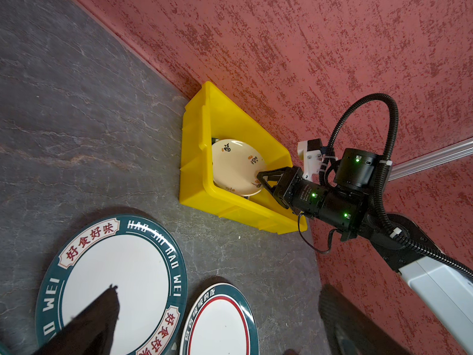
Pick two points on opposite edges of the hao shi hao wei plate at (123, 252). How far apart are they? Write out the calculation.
True size ≈ 18.1 cm
Edges: (47, 270), (186, 305)
Size in pixels = √((186 − 47)² + (305 − 270)²) = 143 px
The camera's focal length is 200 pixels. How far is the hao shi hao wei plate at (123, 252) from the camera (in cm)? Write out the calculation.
Depth = focal length × true size / size in pixels = 200 × 18.1 / 143 = 25.3 cm
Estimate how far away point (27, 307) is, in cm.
20.3
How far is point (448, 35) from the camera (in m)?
0.409
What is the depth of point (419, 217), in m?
0.670
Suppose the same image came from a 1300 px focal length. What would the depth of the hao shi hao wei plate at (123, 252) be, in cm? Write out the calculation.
Depth = focal length × true size / size in pixels = 1300 × 18.1 / 143 = 164.5 cm
